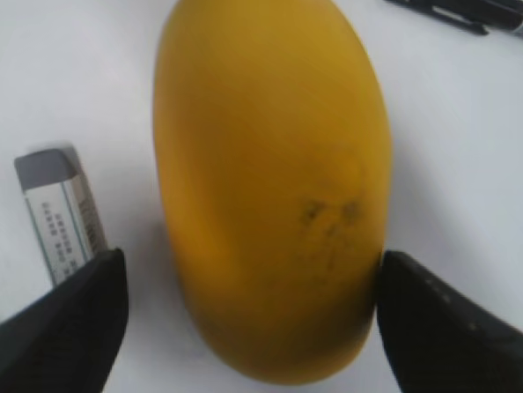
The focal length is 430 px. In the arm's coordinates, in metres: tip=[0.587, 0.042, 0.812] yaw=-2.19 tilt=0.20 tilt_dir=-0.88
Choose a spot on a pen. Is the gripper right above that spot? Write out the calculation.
Pen: pixel (471, 5)
Where the gripper would land: (251, 294)
Gap right in the picture ≈ 0.071 m
Gap up in the picture ≈ 0.083 m
Picture right, in the arm's axes = (cos(yaw), sin(yaw)) = (cos(-2.19), sin(-2.19)) = (-0.580, -0.814)
Picture up, in the arm's axes = (-sin(yaw), cos(yaw)) = (0.814, -0.580)
Move = gap right × picture right + gap up × picture up = 0.071 × (-0.580, -0.814) + 0.083 × (0.814, -0.580) = (0.026, -0.106) m
Target = tip + move = (0.587, 0.042) + (0.026, -0.106) = (0.613, -0.064) m
Length of the move = √(0.026² + (-0.106)²) = 0.109 m
Lined up (within 0.02 m)? 0.109 ≥ 0.02, so no
